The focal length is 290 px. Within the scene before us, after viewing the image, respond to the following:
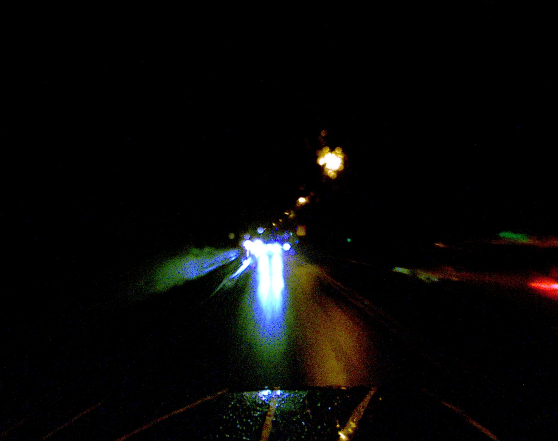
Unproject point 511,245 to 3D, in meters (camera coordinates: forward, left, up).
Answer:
(8.76, -7.01, -0.76)

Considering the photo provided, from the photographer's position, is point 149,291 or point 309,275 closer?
point 149,291

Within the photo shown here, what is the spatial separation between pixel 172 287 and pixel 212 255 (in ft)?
20.5

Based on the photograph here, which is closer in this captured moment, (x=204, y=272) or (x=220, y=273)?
(x=204, y=272)

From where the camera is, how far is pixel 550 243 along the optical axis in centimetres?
760

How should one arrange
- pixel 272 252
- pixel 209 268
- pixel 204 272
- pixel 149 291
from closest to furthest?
pixel 149 291
pixel 204 272
pixel 209 268
pixel 272 252

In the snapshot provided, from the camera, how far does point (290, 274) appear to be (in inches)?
545

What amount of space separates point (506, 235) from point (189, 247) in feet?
34.8

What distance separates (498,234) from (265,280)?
327 inches

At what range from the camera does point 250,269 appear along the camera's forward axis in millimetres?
16832

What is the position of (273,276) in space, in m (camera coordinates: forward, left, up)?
(12.98, 0.31, -2.56)

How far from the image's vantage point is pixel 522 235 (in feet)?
27.9

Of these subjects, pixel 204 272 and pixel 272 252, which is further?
pixel 272 252

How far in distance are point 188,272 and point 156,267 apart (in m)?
2.48

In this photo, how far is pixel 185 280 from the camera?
940 cm

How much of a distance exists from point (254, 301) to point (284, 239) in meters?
50.6

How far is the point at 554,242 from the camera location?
7.49 m

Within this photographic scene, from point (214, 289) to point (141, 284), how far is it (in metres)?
3.07

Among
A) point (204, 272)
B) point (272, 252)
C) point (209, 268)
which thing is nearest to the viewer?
point (204, 272)

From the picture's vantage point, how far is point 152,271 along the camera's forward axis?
23.4 ft

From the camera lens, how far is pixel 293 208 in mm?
28303

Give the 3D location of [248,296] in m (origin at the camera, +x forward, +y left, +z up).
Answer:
(8.50, 0.97, -2.29)

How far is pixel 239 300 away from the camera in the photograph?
7938 mm
